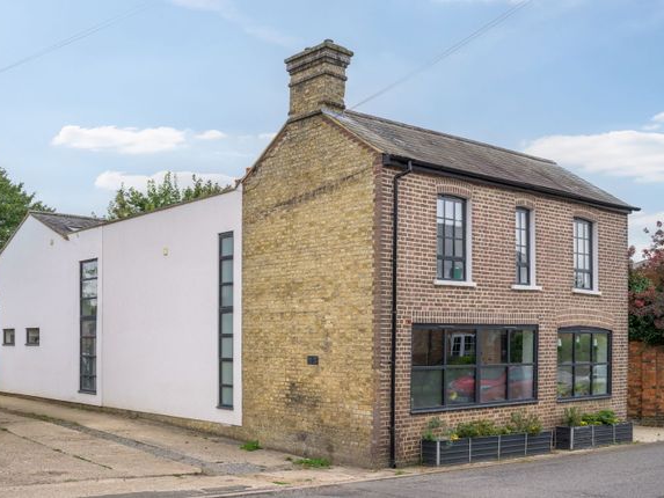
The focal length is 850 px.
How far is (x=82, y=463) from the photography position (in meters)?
15.8

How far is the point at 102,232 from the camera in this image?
2490 centimetres

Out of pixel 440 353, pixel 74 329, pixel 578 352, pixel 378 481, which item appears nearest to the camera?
pixel 378 481

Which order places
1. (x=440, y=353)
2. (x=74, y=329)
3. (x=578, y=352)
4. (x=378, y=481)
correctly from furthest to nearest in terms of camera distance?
(x=74, y=329)
(x=578, y=352)
(x=440, y=353)
(x=378, y=481)

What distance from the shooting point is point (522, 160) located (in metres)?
22.1

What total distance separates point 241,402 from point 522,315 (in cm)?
662

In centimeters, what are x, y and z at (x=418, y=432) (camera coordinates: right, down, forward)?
(169, 357, 1640)

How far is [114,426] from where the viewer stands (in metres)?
21.1

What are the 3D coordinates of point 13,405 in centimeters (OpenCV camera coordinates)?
(-965, 475, 2572)

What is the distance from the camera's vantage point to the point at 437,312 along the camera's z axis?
16.9 m

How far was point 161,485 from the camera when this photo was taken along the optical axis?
13.9m

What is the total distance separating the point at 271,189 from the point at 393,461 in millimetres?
6655

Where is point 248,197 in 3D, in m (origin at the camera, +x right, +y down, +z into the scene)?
(-1.94, -1.20, 19.65)

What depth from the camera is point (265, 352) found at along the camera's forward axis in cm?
1880

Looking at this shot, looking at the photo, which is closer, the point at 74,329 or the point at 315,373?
the point at 315,373

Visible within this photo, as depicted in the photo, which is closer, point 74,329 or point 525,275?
point 525,275

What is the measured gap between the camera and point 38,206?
1900 inches

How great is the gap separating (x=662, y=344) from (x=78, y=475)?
53.6ft

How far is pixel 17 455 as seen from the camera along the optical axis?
16216mm

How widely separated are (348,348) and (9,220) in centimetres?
3351

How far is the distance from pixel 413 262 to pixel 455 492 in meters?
4.97

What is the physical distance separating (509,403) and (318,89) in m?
7.91
